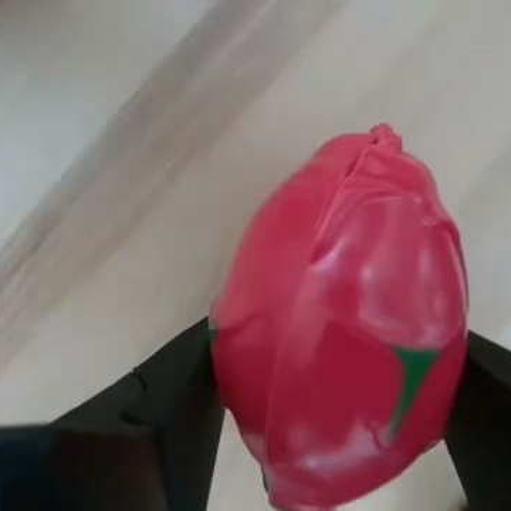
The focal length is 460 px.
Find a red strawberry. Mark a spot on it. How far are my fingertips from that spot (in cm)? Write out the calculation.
Where the fingertips would meet: at (334, 339), depth ≈ 11.0 cm
Red strawberry: at (338, 312), depth ≈ 7.0 cm
Forward = object depth − fingertip depth = 7.0 − 11.0 = -4.0 cm
Right of the fingertips ≈ -0.3 cm
Down from the fingertips ≈ -1.1 cm
Total distance = √(forward² + right² + down²) = √((-4.0)² + (-0.3)² + (-1.1)²) = 4.2 cm
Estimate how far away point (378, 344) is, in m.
0.071
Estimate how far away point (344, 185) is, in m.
0.077
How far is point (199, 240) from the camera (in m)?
0.131
